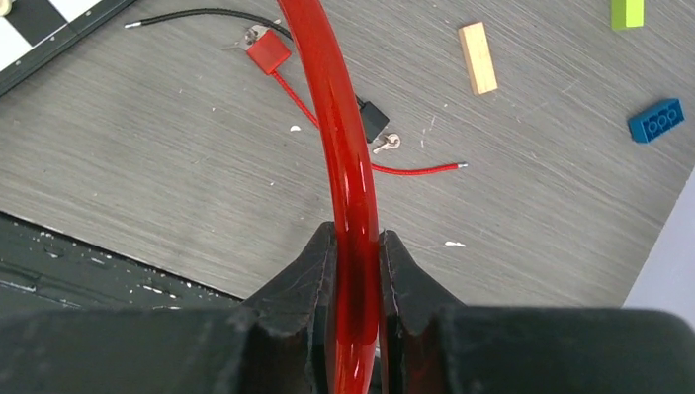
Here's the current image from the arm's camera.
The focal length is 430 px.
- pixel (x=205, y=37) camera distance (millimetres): 419
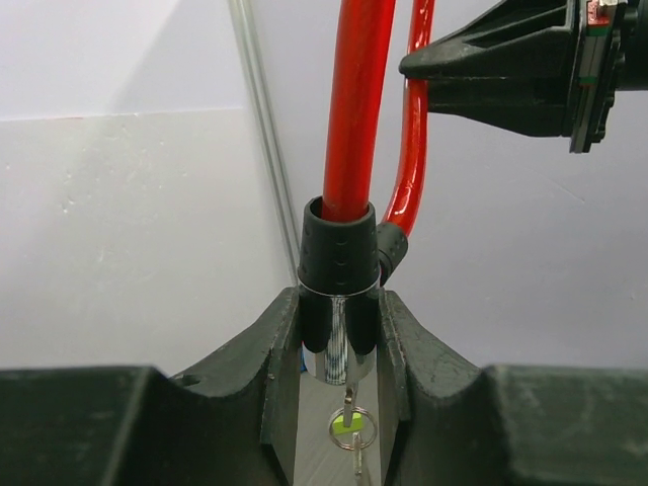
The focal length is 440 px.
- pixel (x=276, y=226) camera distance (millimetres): 979
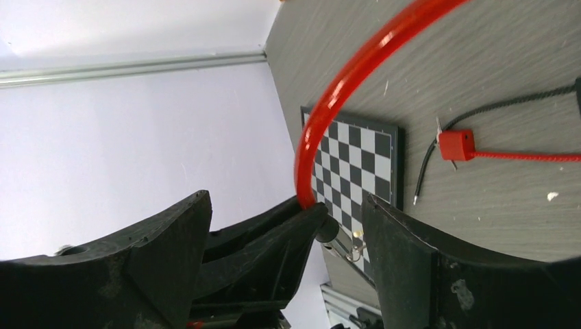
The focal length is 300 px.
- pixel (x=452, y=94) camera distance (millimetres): 337
